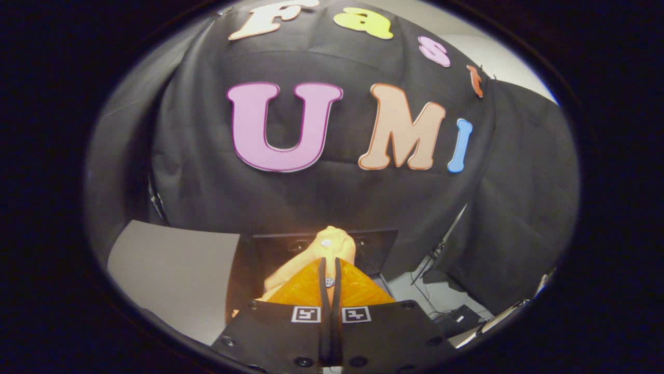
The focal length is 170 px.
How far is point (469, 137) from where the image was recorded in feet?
1.845

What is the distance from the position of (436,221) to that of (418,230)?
115 mm

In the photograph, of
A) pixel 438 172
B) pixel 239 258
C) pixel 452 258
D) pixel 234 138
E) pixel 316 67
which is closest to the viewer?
pixel 239 258

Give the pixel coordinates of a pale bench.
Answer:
[176, 270]

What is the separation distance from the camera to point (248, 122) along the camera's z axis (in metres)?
0.379

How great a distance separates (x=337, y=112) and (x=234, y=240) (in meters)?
0.425

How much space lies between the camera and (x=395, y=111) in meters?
0.414

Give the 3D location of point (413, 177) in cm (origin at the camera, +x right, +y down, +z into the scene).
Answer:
(28.1, -6.7, 57.0)

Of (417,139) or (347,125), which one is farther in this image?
(417,139)

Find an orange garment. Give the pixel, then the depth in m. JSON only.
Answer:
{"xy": [311, 285], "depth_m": 0.095}

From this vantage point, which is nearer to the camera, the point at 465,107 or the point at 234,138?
the point at 234,138

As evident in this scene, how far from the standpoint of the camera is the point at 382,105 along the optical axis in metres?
0.398

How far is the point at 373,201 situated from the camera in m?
0.583

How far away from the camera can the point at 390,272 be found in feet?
2.960

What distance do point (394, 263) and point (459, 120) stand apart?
878mm

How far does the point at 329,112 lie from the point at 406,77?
0.299 m

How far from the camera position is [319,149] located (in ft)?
1.480

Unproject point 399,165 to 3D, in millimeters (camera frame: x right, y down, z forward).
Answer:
(210, -106, 524)

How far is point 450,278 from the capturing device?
106.7 cm
